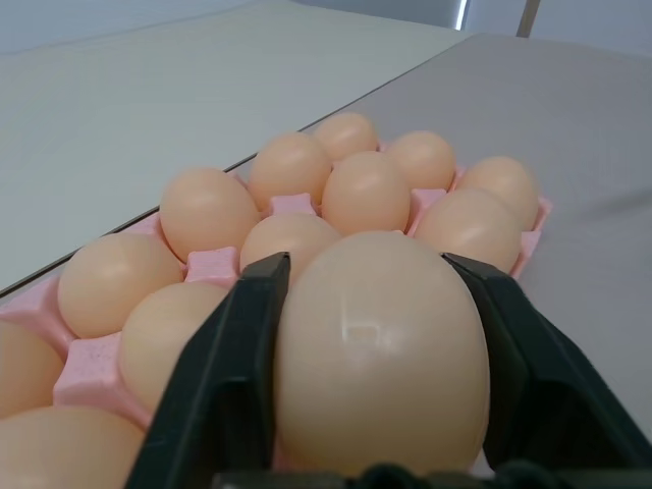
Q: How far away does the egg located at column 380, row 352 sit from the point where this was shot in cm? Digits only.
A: 6
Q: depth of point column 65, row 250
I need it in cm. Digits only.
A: 19
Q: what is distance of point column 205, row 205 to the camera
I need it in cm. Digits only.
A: 15
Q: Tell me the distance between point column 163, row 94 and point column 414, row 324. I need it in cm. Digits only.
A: 35
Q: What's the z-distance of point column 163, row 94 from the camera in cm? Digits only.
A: 35
